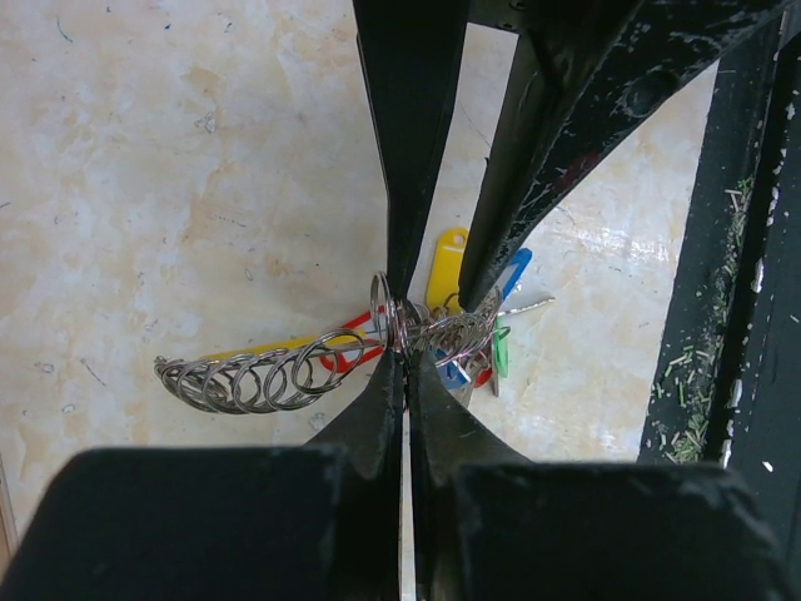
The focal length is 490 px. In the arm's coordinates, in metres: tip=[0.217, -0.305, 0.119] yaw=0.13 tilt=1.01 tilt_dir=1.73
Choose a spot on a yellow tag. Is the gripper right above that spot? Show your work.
Yellow tag: at (443, 281)
Spot straight below the gripper: (422, 366)
Offset right in the image ≈ 0.011 m
Offset up in the image ≈ 0.045 m
Image right, in the arm's axes = (cos(yaw), sin(yaw)) = (cos(0.13), sin(0.13)) = (0.992, 0.130)
Image up, in the arm's axes = (-sin(yaw), cos(yaw)) = (-0.130, 0.992)
Move = offset right * image right + offset up * image up = 0.011 * (0.992, 0.130) + 0.045 * (-0.130, 0.992) = (0.005, 0.046) m
Target = tip + move = (0.217, -0.305) + (0.005, 0.046) = (0.222, -0.259) m
Distance to move = sqrt(0.005^2 + 0.046^2) = 0.046 m
Lined up (within 0.02 m)? 0.046 >= 0.02, so no
